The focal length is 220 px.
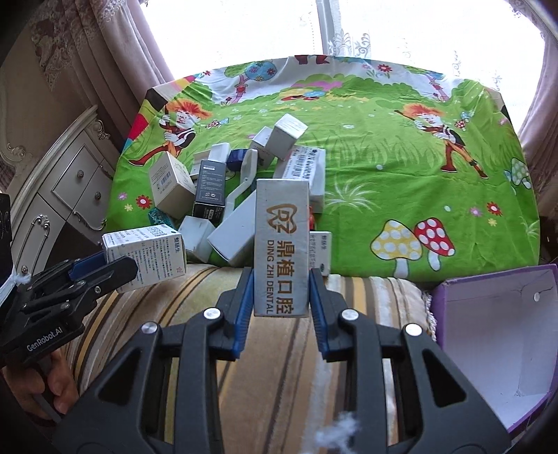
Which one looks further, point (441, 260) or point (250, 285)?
point (441, 260)

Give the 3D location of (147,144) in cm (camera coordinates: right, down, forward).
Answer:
(-30.6, -16.4, 39.8)

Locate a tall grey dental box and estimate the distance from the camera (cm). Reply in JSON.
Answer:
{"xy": [281, 244], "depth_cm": 11.5}

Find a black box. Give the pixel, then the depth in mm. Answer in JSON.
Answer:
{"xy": [208, 189], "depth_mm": 261}

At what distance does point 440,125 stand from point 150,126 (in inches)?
26.02

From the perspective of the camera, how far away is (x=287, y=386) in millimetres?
99

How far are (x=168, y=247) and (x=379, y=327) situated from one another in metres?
0.157

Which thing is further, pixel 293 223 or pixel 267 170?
pixel 267 170

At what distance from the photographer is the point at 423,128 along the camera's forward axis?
0.344 meters

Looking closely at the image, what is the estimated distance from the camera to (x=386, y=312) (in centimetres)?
14.3

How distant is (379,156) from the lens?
1.011 feet

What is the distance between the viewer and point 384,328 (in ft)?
0.231

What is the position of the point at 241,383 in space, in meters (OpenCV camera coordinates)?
(-0.026, 0.103, 0.102)

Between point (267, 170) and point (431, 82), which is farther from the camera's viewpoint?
point (431, 82)

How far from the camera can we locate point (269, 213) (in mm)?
117

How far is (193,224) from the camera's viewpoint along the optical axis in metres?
0.248

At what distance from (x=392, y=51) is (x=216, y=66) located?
617 mm

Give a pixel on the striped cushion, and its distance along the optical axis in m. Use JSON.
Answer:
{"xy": [140, 314], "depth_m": 0.151}

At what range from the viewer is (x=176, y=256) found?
16.1 centimetres

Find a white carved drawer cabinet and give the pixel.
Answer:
(63, 196)

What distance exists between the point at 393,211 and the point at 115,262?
0.967 feet
